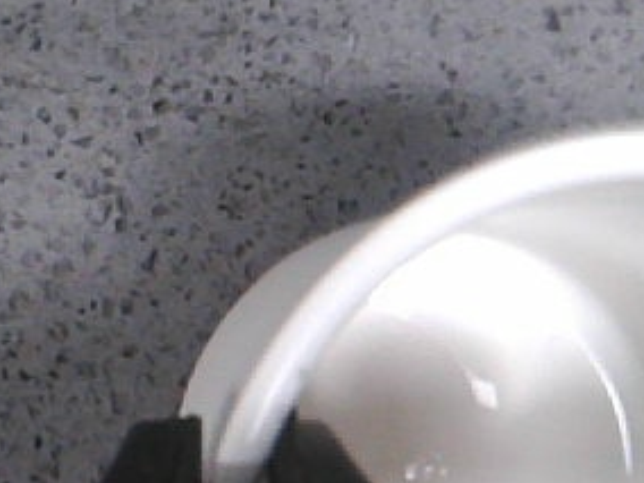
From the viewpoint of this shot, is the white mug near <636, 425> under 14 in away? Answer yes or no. Yes.
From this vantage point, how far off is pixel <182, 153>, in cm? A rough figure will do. Its depth is about 19 cm.
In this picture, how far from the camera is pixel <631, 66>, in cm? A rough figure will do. It's roughly 21 cm from the lens.
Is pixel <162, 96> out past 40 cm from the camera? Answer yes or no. No.
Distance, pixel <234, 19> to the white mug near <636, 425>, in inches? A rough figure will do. Estimated: 4 in.
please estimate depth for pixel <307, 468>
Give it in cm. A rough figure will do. I'd say 11 cm.
